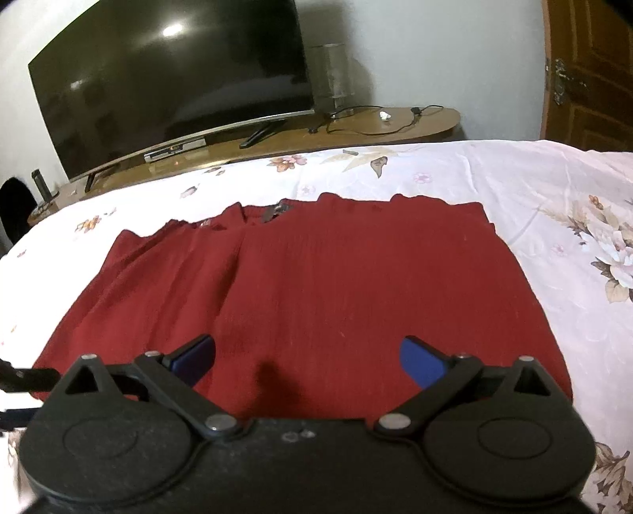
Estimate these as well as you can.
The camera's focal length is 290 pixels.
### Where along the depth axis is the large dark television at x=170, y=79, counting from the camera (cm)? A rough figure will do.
75 centimetres.

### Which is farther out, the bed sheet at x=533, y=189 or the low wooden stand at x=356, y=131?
The low wooden stand.

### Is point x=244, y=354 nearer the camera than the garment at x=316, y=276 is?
Yes.

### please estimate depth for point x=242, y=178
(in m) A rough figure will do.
0.44 metres.

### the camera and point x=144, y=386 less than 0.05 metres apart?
No.

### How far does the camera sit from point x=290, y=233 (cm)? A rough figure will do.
27 centimetres.

